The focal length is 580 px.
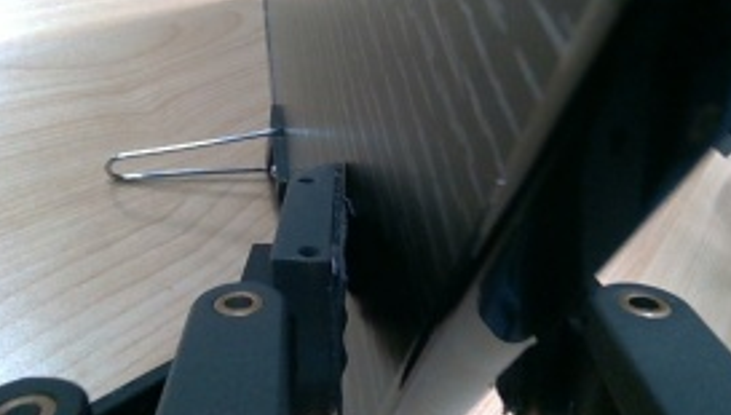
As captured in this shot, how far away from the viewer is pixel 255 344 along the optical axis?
0.067 metres

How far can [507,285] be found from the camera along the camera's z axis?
0.202ft

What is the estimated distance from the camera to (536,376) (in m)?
0.086

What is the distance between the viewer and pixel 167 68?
0.282 meters

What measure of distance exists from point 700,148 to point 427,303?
0.035 meters

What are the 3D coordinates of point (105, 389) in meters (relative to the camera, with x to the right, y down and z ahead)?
(-0.085, 0.059, 0.185)

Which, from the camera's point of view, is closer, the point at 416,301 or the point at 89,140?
the point at 416,301

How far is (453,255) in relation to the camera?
65 millimetres

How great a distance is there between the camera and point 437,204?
0.070m

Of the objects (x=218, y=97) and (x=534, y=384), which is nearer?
(x=534, y=384)

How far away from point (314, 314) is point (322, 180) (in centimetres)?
3.0

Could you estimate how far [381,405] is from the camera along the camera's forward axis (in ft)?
0.293

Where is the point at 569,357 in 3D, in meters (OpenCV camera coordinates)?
(0.029, 0.021, 0.084)

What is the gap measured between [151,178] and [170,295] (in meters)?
0.056

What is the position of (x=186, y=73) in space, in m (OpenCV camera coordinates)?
(-0.090, -0.067, 0.286)

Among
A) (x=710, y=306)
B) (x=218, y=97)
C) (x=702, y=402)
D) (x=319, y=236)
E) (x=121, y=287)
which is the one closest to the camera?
(x=702, y=402)

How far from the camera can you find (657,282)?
35.9cm

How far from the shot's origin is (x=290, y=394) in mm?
65

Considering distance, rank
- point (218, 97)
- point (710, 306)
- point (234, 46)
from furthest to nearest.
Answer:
point (710, 306) > point (234, 46) > point (218, 97)

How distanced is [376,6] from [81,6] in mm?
243

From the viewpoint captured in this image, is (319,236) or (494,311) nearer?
(494,311)

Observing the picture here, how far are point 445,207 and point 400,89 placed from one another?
24 mm

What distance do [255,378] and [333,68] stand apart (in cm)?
10.3
